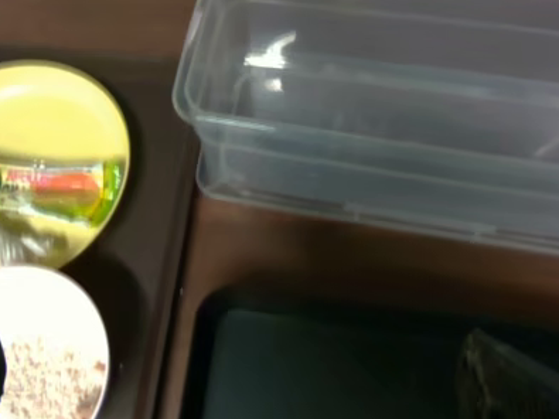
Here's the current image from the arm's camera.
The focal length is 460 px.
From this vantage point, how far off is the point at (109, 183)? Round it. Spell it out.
thirty-two centimetres
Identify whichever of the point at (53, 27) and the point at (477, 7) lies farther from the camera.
the point at (53, 27)
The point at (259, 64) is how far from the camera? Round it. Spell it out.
thirty-seven centimetres
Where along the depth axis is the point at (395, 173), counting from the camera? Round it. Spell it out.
twenty-eight centimetres
